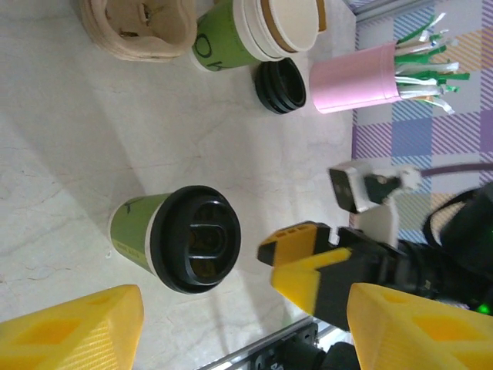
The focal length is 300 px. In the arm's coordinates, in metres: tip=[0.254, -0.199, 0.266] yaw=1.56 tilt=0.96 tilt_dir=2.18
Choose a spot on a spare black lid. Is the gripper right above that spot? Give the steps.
Spare black lid: at (280, 85)
Spot straight below the gripper: (23, 236)
Offset right in the picture ≈ 0.294 m
Offset up in the picture ≈ 0.194 m
Picture right, in the arm's axes = (cos(yaw), sin(yaw)) = (cos(1.56), sin(1.56)) = (0.011, 1.000)
Picture up, in the arm's axes = (-sin(yaw), cos(yaw)) = (-1.000, 0.011)
Move = offset right · picture right + offset up · picture up = 0.294 · (0.011, 1.000) + 0.194 · (-1.000, 0.011) = (-0.191, 0.296) m
Goal = tip + move = (0.254, -0.199) + (-0.191, 0.296) = (0.063, 0.097) m
Distance to move = √((-0.191)² + 0.296²) = 0.352 m
Lined up (within 0.02 m)? 0.352 ≥ 0.02, so no
